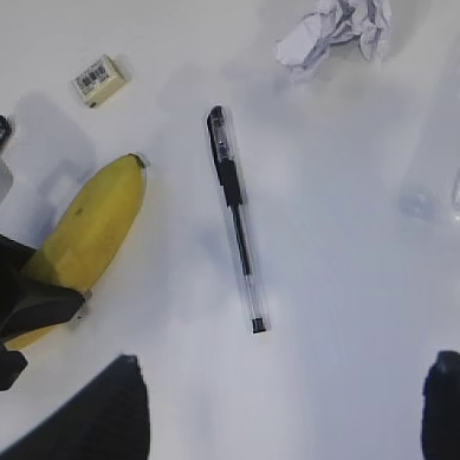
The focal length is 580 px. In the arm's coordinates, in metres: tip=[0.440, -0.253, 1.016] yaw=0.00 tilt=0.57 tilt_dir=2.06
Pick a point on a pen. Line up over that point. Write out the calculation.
Pen: pixel (235, 218)
Going straight down, the gripper lands at: (388, 315)
Gap right in the picture ≈ -0.096 m
Gap up in the picture ≈ 0.062 m
Picture right, in the arm's axes = (cos(yaw), sin(yaw)) = (cos(0.00), sin(0.00)) = (1.000, 0.000)
Picture up, in the arm's axes = (-sin(yaw), cos(yaw)) = (0.000, 1.000)
Move = gap right × picture right + gap up × picture up = -0.096 × (1.000, 0.000) + 0.062 × (0.000, 1.000) = (-0.096, 0.062) m
New position = tip + move = (0.440, -0.253) + (-0.096, 0.062) = (0.344, -0.191) m
Distance to move = √((-0.096)² + 0.062²) = 0.114 m
Lined up before moving (within 0.02 m)? 0.114 ≥ 0.02, so no
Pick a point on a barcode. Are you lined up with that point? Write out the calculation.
Barcode: pixel (97, 77)
Going straight down, the gripper lands at: (388, 315)
Gap right in the picture ≈ -0.198 m
Gap up in the picture ≈ 0.165 m
Picture right, in the arm's axes = (cos(yaw), sin(yaw)) = (cos(0.00), sin(0.00)) = (1.000, 0.000)
Picture up, in the arm's axes = (-sin(yaw), cos(yaw)) = (0.000, 1.000)
Move = gap right × picture right + gap up × picture up = -0.198 × (1.000, 0.000) + 0.165 × (0.000, 1.000) = (-0.198, 0.165) m
New position = tip + move = (0.440, -0.253) + (-0.198, 0.165) = (0.242, -0.088) m
Distance to move = √((-0.198)² + 0.165²) = 0.258 m
Lined up (within 0.02 m)? 0.258 ≥ 0.02, so no
